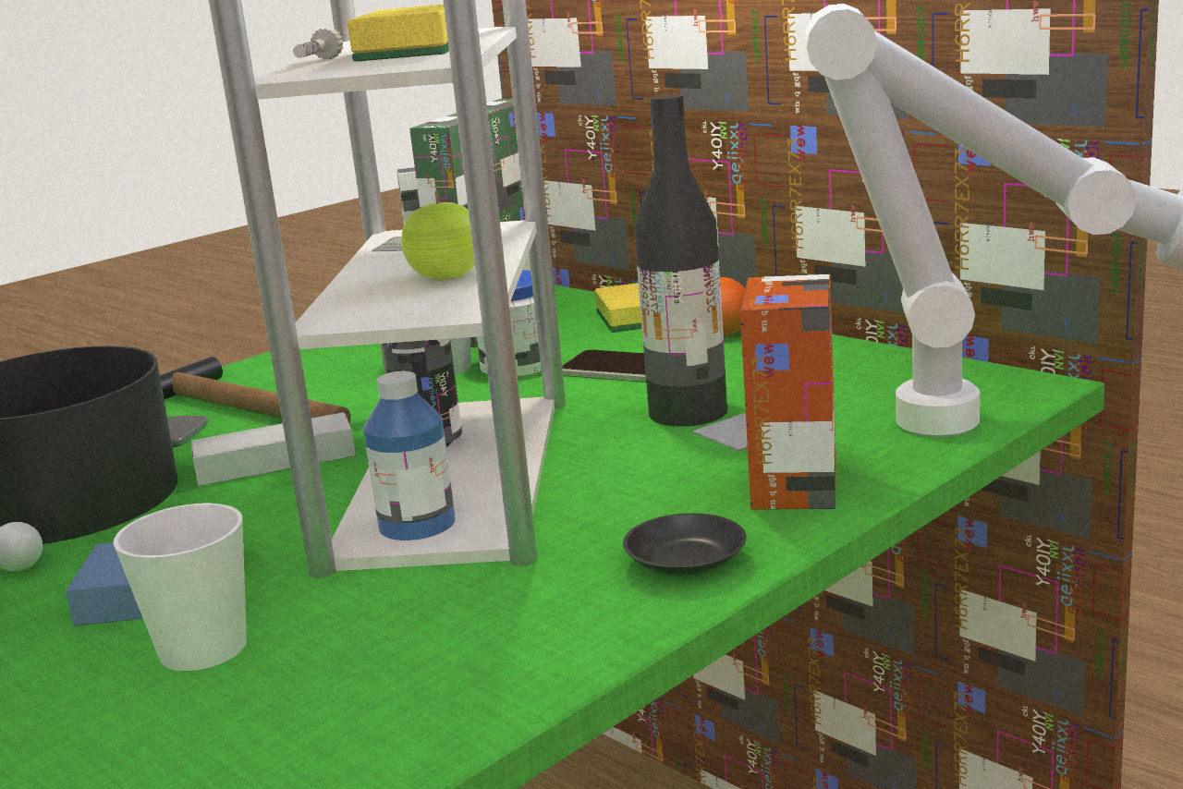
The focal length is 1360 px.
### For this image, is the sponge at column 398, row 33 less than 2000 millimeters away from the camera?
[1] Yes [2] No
[1]

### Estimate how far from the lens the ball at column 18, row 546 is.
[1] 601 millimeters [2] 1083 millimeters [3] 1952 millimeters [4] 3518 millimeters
[2]

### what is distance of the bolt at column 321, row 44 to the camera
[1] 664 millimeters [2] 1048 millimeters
[2]

